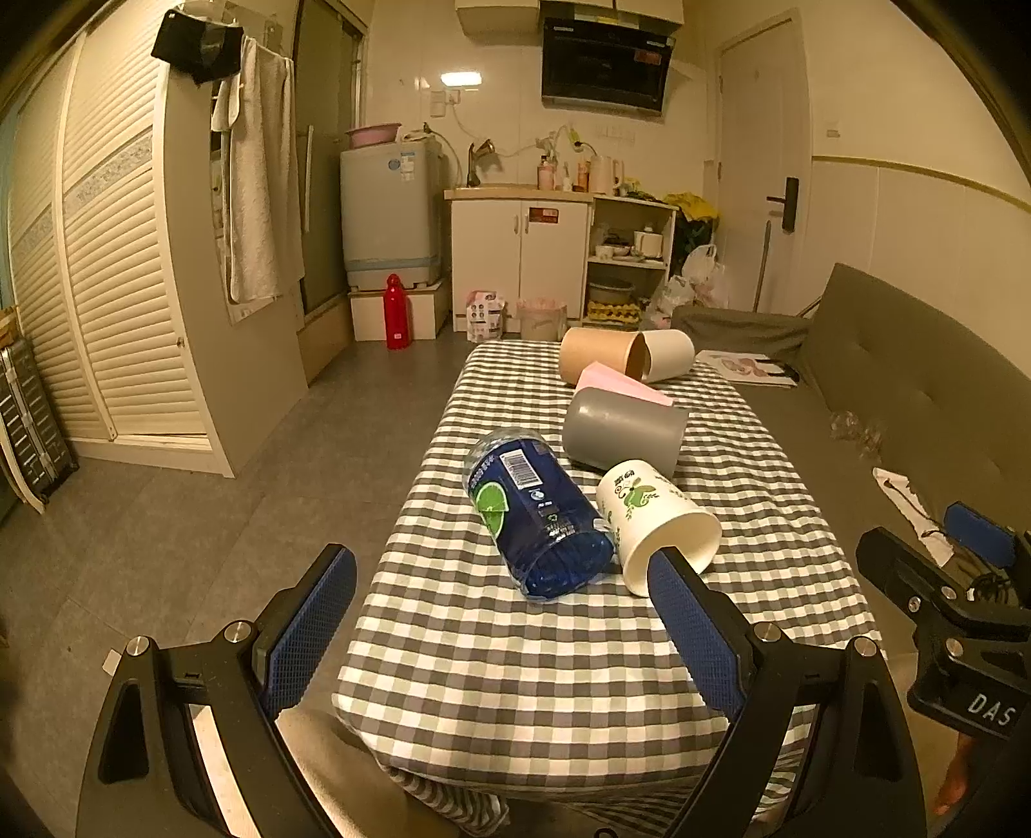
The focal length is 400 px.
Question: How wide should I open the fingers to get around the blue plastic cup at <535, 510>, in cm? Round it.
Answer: Around 6 centimetres, I'd say.

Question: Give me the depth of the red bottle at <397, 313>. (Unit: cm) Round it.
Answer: Maybe 189 centimetres.

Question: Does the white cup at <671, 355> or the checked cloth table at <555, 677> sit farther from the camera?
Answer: The farther one is the white cup.

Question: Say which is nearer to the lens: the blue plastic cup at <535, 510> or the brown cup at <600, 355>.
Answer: The blue plastic cup is closer.

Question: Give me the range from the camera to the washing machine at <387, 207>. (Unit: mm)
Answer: Somewhere near 1662 millimetres.

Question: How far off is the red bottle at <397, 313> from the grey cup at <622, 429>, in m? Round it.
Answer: approx 1.81 metres

